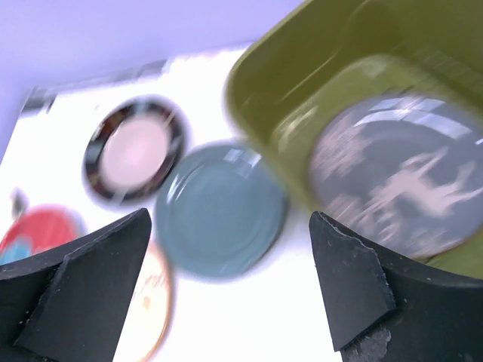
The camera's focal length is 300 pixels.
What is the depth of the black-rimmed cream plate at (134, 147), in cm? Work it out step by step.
Real size ≈ 21.9 cm
Edge pixels: (102, 198), (165, 101)
Apparent size = √((165 − 102)² + (198 − 101)²) = 116 px
Distance = focal length × real size / apparent size = 300 × 21.9 / 116 = 56.6 cm
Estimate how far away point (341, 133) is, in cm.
39.3
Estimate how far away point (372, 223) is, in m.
0.352
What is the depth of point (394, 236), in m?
0.339
